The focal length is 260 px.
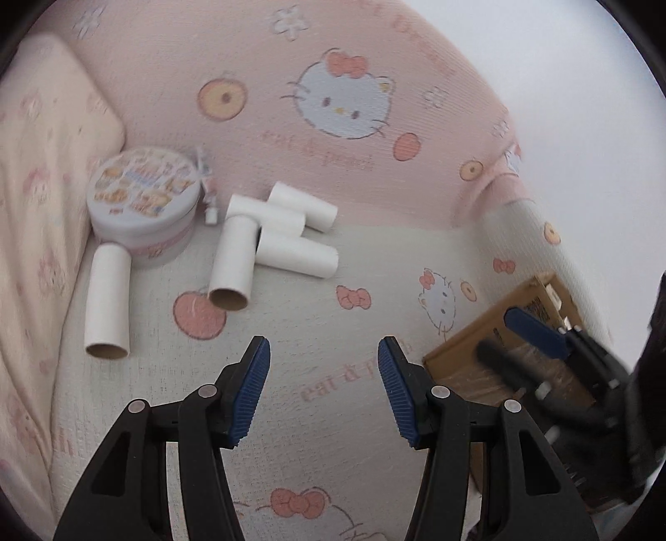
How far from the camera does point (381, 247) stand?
441 mm

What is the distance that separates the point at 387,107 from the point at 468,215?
0.34 metres

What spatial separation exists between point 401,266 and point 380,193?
0.528 feet

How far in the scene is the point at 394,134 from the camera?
1.387 ft

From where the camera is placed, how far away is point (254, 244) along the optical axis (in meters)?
0.27

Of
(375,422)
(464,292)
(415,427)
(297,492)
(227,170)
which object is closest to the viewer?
(415,427)

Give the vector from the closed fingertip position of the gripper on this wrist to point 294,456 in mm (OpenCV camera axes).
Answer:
(-30, 125, 57)

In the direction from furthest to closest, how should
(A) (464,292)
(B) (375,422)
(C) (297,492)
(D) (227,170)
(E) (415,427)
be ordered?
1. (A) (464,292)
2. (D) (227,170)
3. (B) (375,422)
4. (C) (297,492)
5. (E) (415,427)

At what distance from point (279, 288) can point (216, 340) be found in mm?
99

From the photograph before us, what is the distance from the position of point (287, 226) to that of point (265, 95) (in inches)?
7.71

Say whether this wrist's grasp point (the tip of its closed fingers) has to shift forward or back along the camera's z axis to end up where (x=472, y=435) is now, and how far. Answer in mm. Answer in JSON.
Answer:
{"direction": "back", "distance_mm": 69}

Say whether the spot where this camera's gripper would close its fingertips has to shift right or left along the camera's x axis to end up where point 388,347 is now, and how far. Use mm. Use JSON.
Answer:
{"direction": "right", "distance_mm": 26}

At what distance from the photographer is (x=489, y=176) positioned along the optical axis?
499mm

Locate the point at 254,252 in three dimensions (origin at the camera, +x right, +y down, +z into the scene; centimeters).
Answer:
(-8.0, -2.8, 27.0)

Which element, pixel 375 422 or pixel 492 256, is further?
pixel 492 256

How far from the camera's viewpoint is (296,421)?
0.692 ft

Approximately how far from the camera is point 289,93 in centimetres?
30.1

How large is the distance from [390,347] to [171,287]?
227 millimetres

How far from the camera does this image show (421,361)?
326 millimetres

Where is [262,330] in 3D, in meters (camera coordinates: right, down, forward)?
(-0.068, 0.054, 0.254)

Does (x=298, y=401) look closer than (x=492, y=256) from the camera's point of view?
Yes

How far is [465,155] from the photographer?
1.651 ft

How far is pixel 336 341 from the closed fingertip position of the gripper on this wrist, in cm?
16.1

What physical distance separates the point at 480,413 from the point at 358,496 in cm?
20.4

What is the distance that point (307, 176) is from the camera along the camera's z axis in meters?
0.40

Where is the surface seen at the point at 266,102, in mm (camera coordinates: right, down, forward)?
(-87, -247, 292)

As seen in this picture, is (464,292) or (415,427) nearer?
(415,427)
